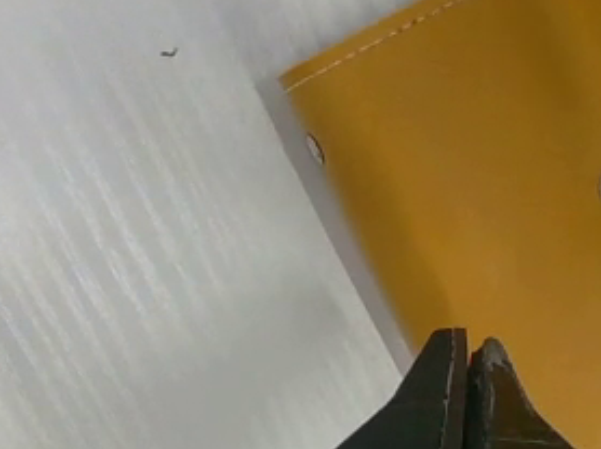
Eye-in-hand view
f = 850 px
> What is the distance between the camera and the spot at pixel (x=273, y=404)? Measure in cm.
The spot at pixel (x=273, y=404) sits about 18.0 centimetres away.
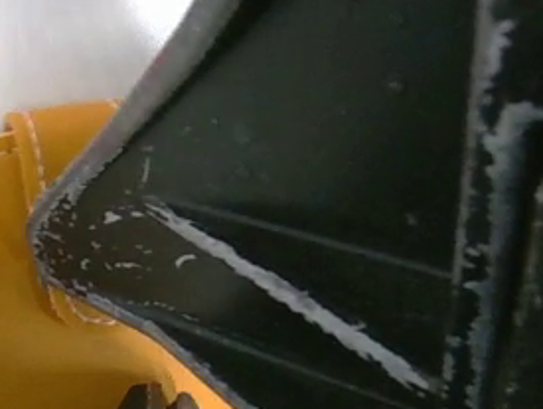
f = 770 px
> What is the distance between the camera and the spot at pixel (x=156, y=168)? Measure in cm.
The spot at pixel (x=156, y=168) sits about 9.7 centimetres away.
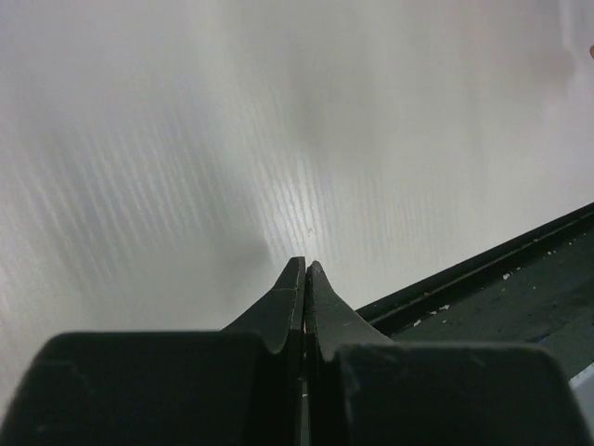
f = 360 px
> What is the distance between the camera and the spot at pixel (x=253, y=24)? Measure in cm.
The spot at pixel (x=253, y=24) sits about 14.9 centimetres away.
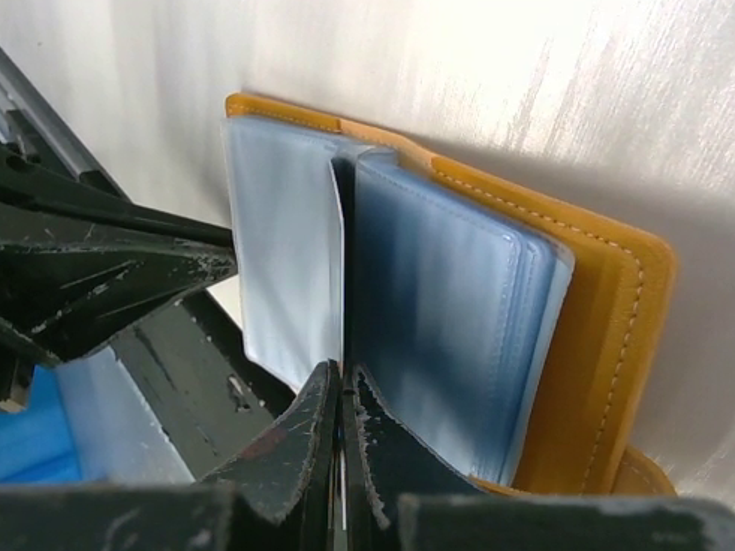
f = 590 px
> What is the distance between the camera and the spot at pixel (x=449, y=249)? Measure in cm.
The spot at pixel (x=449, y=249) sits about 12.6 centimetres away.
